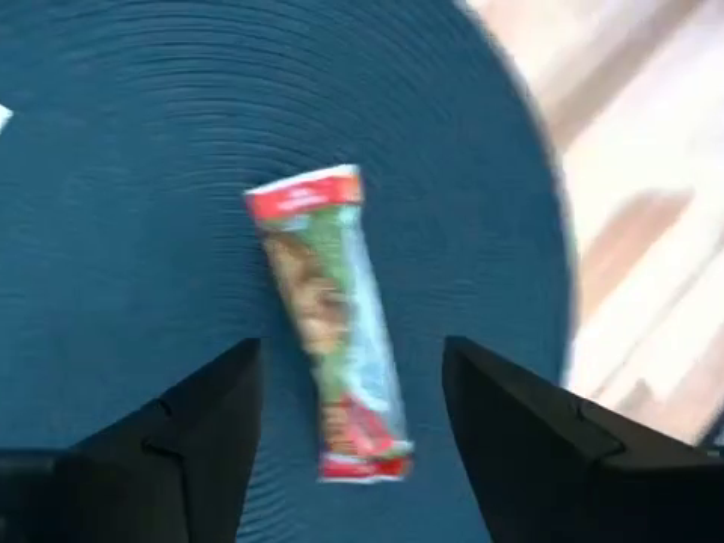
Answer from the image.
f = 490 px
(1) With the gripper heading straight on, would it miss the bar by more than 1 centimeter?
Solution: Yep
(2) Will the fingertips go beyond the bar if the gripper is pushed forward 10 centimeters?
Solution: Yep
